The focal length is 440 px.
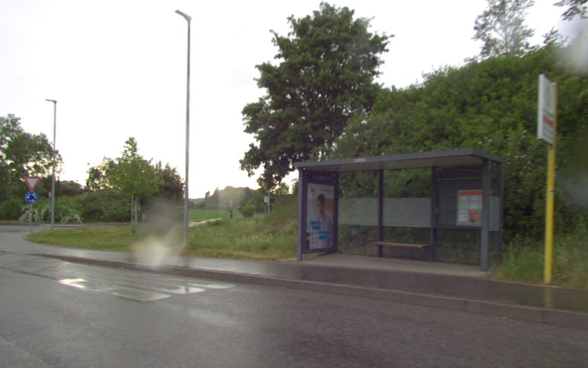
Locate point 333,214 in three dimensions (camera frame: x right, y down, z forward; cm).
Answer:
(111, 84, 1245)

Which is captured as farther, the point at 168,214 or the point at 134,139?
the point at 168,214

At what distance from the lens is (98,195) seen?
55.0m

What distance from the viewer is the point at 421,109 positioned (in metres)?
14.2

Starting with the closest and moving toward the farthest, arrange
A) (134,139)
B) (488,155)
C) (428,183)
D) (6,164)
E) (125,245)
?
(488,155), (428,183), (125,245), (134,139), (6,164)

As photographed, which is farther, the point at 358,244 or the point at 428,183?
the point at 358,244

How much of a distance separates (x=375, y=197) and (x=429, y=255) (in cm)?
315

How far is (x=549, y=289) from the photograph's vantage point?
7567mm

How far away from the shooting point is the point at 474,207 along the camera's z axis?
10.1 meters

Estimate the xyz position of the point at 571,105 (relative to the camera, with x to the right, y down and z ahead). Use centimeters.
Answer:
(667, -182, 1088)

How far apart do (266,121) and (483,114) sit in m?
10.1

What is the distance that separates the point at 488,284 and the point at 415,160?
3.66 metres

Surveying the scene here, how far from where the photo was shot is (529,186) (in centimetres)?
975

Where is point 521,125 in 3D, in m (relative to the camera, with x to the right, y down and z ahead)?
(4.99, -1.24, 9.88)

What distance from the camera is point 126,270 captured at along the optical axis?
12331 mm

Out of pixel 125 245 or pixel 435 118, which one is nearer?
pixel 435 118

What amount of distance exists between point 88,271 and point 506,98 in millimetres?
11913

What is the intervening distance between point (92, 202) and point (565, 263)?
177 feet

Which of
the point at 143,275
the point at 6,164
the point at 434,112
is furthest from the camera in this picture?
the point at 6,164

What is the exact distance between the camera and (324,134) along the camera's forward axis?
65.8ft

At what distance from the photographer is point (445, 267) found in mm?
9385

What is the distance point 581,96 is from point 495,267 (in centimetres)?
507

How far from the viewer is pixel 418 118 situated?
1388 centimetres
